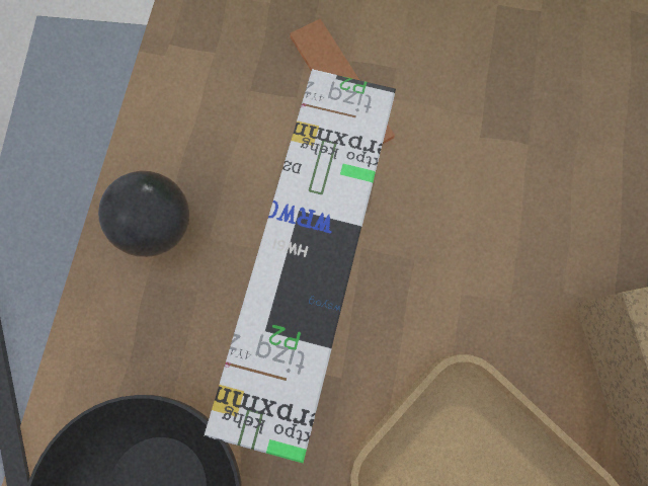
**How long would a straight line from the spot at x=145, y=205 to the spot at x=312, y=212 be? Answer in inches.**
4.8 in

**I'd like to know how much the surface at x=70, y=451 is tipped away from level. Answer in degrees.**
65 degrees

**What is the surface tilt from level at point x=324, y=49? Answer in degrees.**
0 degrees

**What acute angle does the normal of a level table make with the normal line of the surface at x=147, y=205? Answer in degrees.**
22 degrees

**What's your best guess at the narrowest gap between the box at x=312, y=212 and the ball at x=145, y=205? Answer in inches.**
2.6 in

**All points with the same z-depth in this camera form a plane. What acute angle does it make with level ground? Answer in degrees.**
14 degrees

